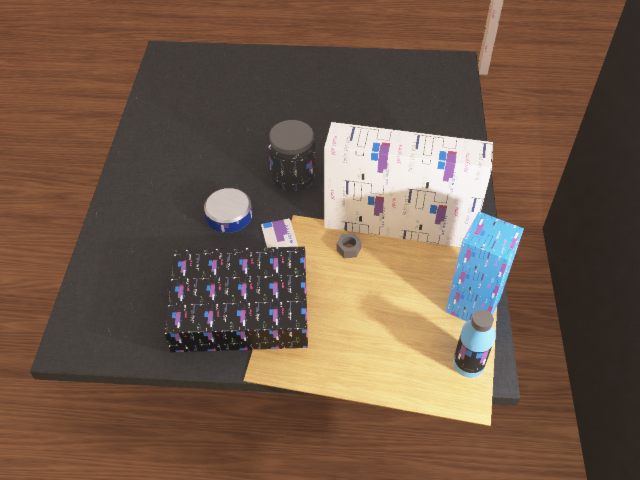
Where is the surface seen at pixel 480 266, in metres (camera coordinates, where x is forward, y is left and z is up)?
(1.046, -0.236, -0.039)

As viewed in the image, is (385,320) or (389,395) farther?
(385,320)

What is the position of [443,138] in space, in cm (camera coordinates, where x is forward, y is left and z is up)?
(114.3, -19.9, 16.3)

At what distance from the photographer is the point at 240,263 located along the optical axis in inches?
45.93

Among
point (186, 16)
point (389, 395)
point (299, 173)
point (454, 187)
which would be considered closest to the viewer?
point (389, 395)

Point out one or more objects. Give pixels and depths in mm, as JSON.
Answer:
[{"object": "can", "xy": [228, 210], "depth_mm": 1273}, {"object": "box", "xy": [404, 183], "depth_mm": 1162}]

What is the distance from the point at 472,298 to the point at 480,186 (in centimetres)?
18.0

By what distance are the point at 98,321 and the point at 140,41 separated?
1797mm

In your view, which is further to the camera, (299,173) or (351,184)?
(299,173)

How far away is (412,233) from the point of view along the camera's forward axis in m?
1.254

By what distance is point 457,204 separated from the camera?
117.6cm

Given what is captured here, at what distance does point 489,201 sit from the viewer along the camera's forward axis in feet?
4.366

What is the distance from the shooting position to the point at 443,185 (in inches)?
45.23

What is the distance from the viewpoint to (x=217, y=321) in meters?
1.096

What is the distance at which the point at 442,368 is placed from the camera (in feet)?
3.629

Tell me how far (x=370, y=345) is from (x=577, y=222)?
0.881 meters

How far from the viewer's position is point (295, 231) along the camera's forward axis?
1.284 metres

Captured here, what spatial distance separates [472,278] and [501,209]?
44.45 inches
